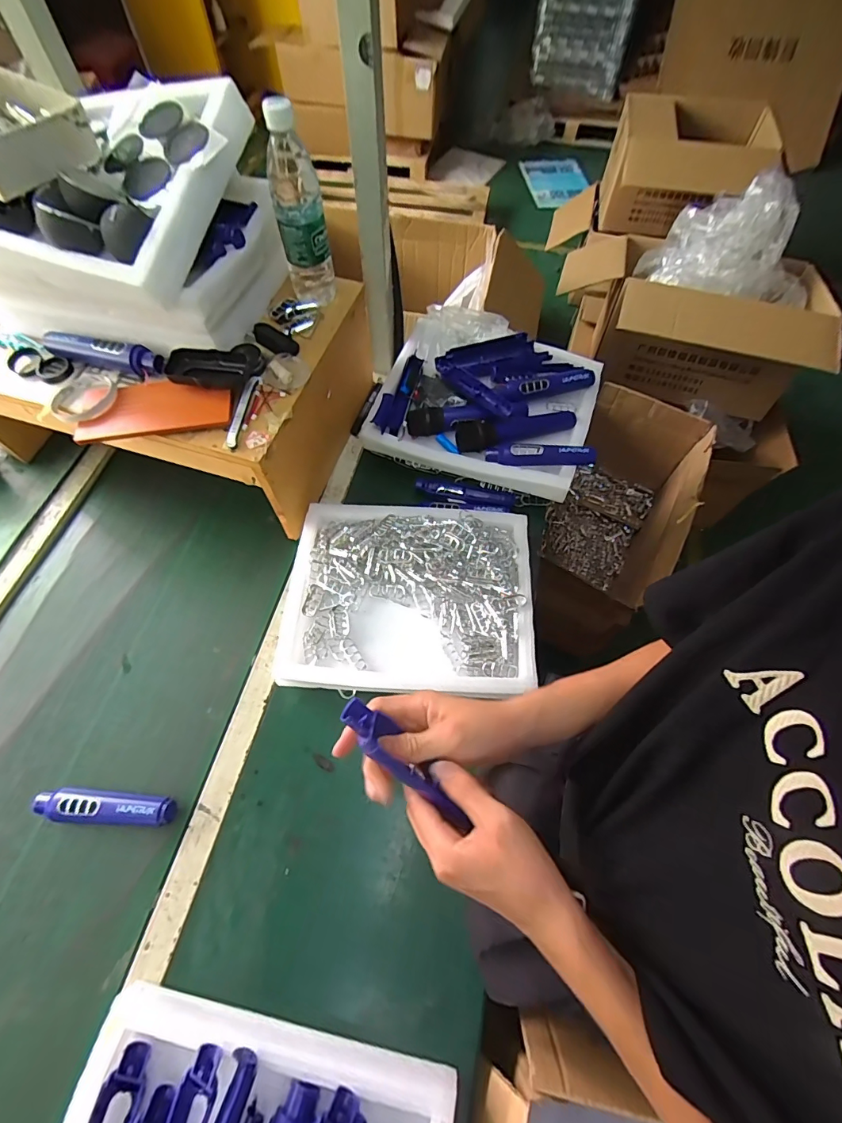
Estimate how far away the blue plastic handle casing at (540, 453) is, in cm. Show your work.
Endpoints: (486, 455), (596, 455)
Physical size: about 17.2 cm
Apparent size = 596 - 486 = 110 px
Focal length: about 450 px
Depth = focal length * physical size / apparent size = 450 * 17.2 / 110 = 70.4 cm
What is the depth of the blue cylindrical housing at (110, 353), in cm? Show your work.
Endpoints: (42, 338), (163, 368)
Physical size: about 16.9 cm
Apparent size = sqrt((163 - 42)^2 + (368 - 338)^2) = 125 px
Depth = focal length * physical size / apparent size = 450 * 16.9 / 125 = 60.8 cm
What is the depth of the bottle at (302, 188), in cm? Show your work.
Endpoints: (274, 95), (321, 305)
Physical size: about 28.8 cm
Apparent size = sqrt((321 - 274)^2 + (305 - 95)^2) = 215 px
Depth = focal length * physical size / apparent size = 450 * 28.8 / 215 = 60.3 cm
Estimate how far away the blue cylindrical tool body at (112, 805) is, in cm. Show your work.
Endpoints: (31, 804), (176, 813)
Physical size: about 18.0 cm
Apparent size = sqrt((176 - 31)^2 + (813 - 804)^2) = 145 px
Depth = focal length * physical size / apparent size = 450 * 18.0 / 145 = 55.9 cm
